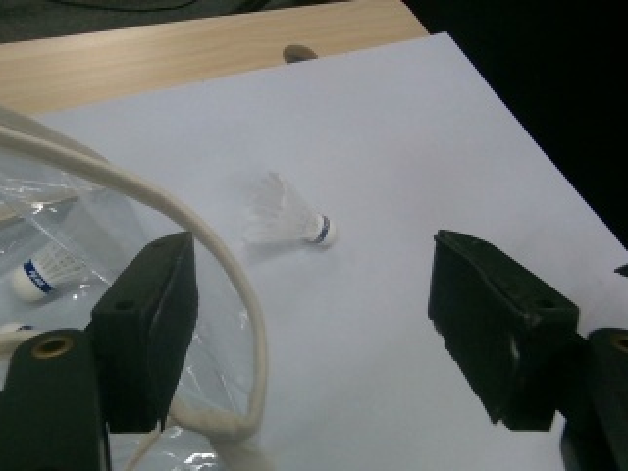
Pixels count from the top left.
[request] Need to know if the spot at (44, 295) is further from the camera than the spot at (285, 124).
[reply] no
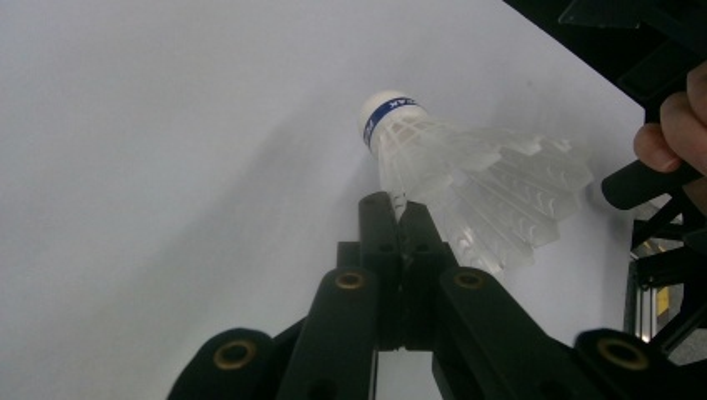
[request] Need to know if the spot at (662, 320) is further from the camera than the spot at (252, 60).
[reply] yes
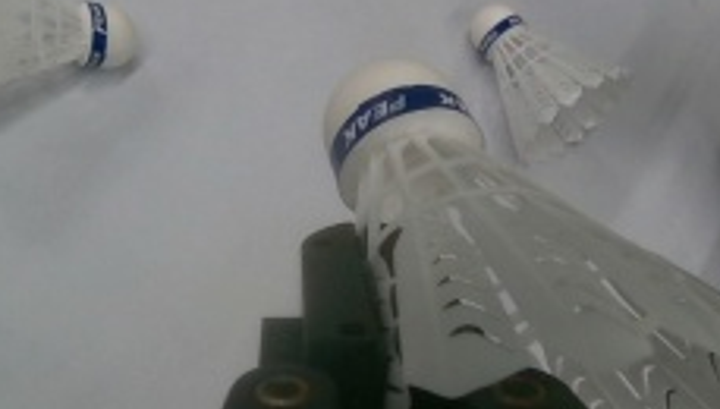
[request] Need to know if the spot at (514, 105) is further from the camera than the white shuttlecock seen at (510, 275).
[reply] yes
